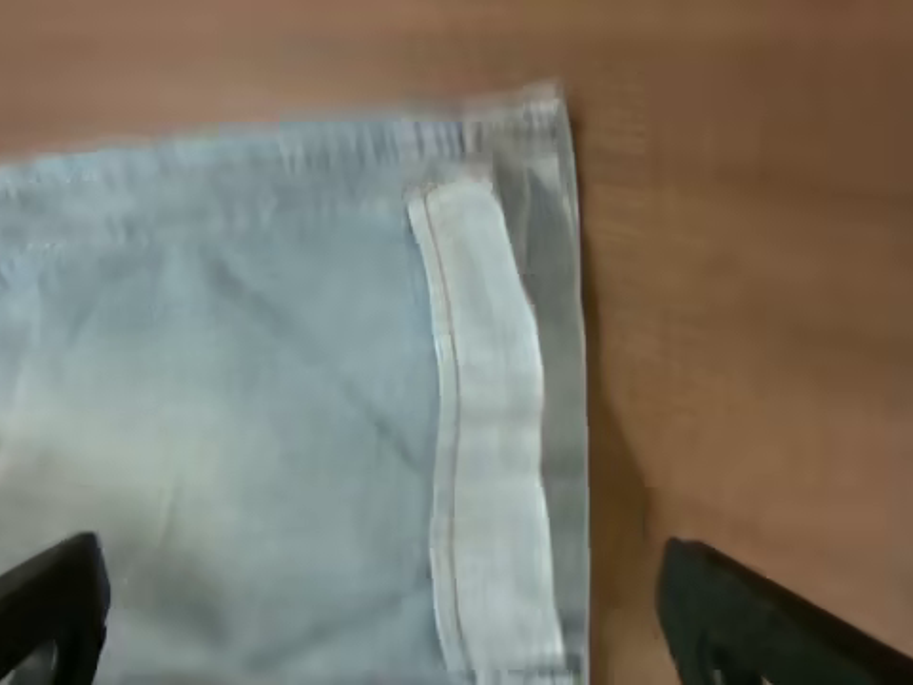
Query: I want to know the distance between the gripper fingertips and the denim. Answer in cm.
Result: 19.1 cm
